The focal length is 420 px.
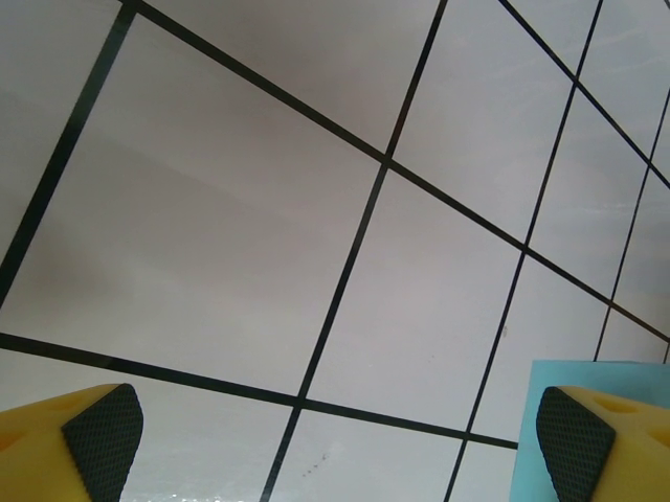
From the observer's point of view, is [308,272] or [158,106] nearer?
[158,106]

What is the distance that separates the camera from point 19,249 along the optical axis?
0.11 metres

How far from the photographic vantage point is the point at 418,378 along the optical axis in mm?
185

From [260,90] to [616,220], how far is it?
0.790ft

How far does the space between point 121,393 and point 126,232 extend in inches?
2.04

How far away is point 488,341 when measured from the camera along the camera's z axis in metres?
0.21

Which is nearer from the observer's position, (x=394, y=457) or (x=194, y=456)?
(x=194, y=456)

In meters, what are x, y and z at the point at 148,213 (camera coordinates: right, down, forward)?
(-0.056, -0.012, 0.124)

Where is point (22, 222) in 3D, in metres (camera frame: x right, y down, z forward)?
(-0.082, -0.008, 0.109)

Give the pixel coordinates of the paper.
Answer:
[525,445]

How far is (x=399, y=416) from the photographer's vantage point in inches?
7.14

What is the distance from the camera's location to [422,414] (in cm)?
18.8

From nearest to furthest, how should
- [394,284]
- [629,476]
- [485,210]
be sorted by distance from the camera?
[629,476] → [394,284] → [485,210]

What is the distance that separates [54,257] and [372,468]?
0.14m

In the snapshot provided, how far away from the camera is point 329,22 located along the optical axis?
0.490 feet

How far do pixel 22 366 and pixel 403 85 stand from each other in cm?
16.1

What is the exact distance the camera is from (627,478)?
6.7cm

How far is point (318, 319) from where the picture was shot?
0.16 metres
